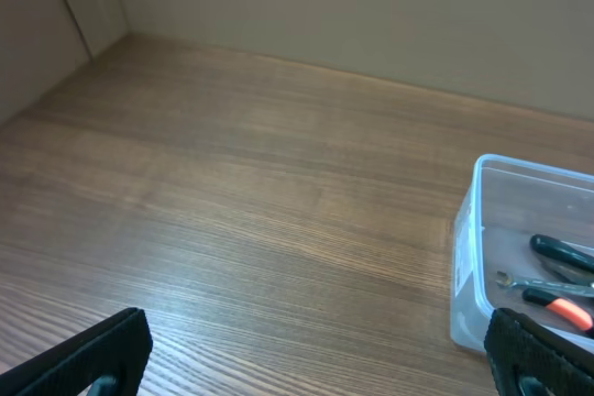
distance, fingertips to the container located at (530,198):
14.9 inches
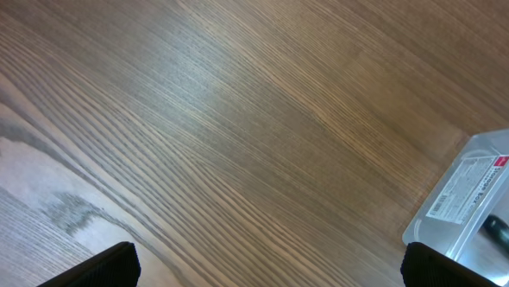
distance, fingertips to the label:
10.5 inches
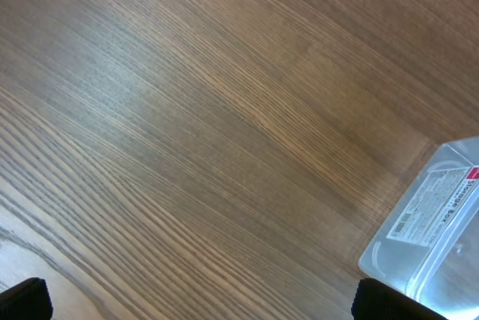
distance, fingertips to the label:
10.6 inches
